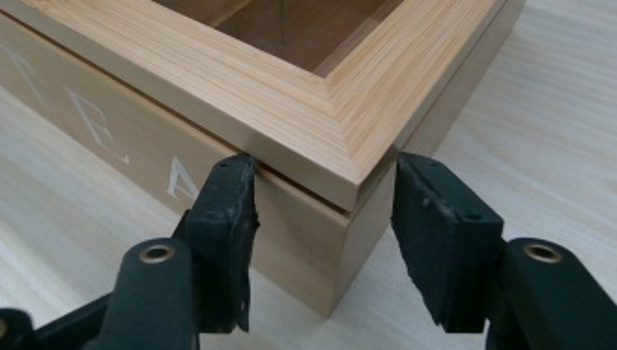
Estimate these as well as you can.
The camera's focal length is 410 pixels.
<question>Of pixel (x=257, y=126) and pixel (x=556, y=233), which one is farther from the camera?</question>
<answer>pixel (x=556, y=233)</answer>
<question>is pixel (x=107, y=150) nearer to camera compared to pixel (x=197, y=244)
Yes or no?</question>
<answer>no</answer>
<question>Check whether the distance from the camera to pixel (x=64, y=94) exceeds 6.7 centimeters. Yes or no?</question>
<answer>yes</answer>
